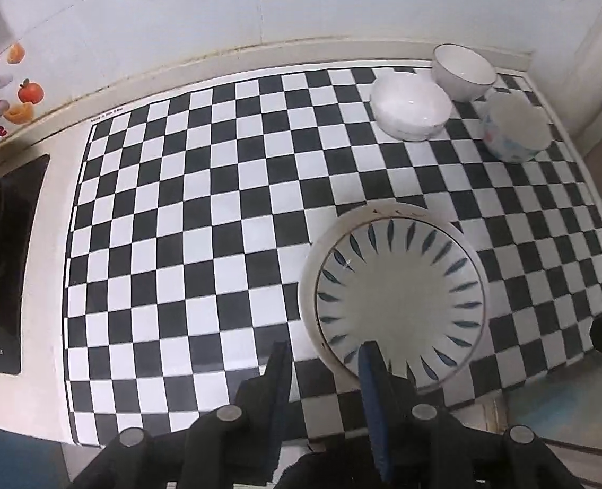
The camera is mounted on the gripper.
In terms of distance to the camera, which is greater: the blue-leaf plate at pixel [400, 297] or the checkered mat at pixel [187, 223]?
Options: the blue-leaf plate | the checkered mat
the checkered mat
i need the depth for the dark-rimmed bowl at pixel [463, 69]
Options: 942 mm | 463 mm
463 mm
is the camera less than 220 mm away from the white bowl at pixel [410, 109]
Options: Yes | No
No
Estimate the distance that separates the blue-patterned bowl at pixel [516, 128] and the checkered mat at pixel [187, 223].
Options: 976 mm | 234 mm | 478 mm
478 mm
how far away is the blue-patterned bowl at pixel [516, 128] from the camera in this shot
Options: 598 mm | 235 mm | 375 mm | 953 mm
375 mm
